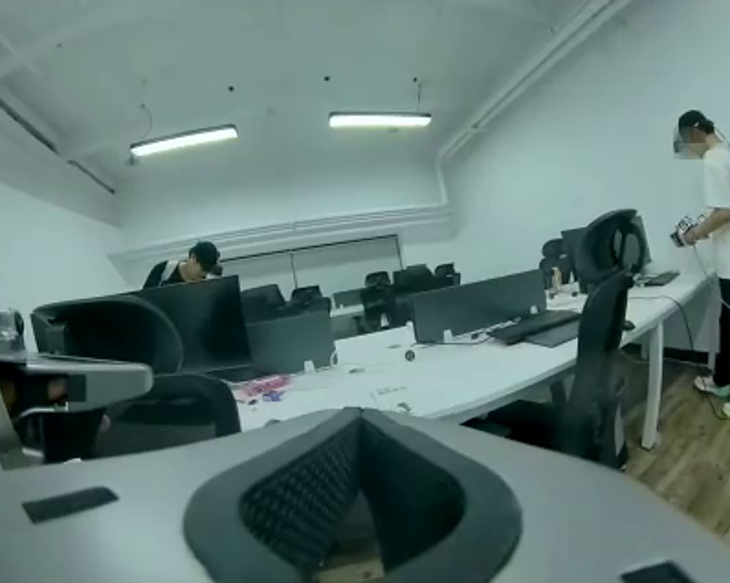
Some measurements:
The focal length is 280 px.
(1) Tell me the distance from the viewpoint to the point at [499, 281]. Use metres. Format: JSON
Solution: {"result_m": 1.33}
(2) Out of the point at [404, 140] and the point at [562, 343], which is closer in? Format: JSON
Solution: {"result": "point at [562, 343]"}
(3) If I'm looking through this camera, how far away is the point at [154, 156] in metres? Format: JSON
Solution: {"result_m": 3.20}
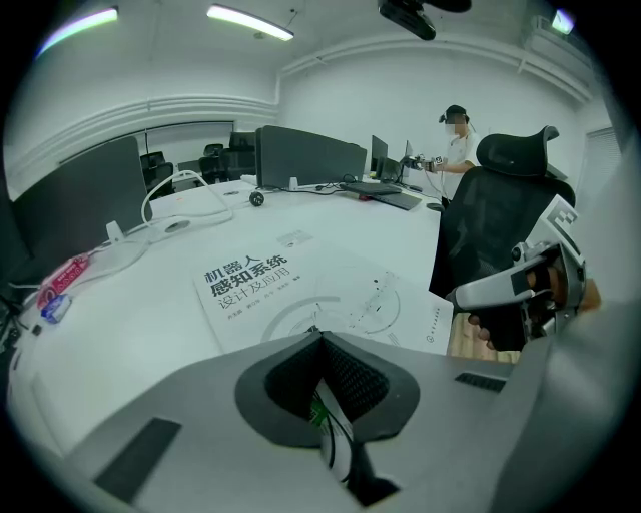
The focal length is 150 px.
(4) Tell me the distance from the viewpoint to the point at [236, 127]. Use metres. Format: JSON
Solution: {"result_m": 2.32}
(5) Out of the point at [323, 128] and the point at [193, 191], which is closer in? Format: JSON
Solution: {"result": "point at [193, 191]"}
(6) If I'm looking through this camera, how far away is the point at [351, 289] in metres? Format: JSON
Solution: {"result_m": 0.16}
